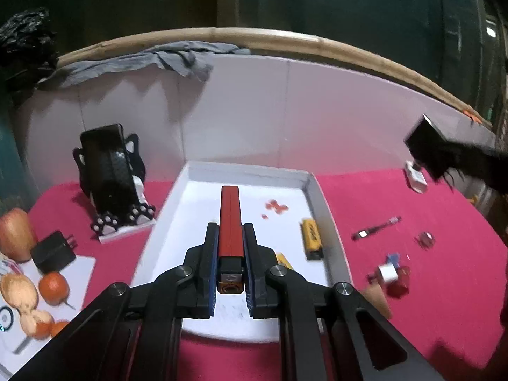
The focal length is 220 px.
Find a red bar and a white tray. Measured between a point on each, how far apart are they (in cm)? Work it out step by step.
Red bar: pixel (230, 241), depth ≈ 10.5 cm
White tray: pixel (191, 206), depth ≈ 37.3 cm
Difference across the image ≈ 6.8 cm
Depth difference = 37.3 − 10.5 = 26.8 cm
Total distance = √(difference across the image² + depth difference²) = √(6.8² + 26.8²) = 27.6 cm
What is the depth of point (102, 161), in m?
0.296
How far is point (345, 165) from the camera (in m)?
0.477
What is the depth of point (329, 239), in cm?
28.7
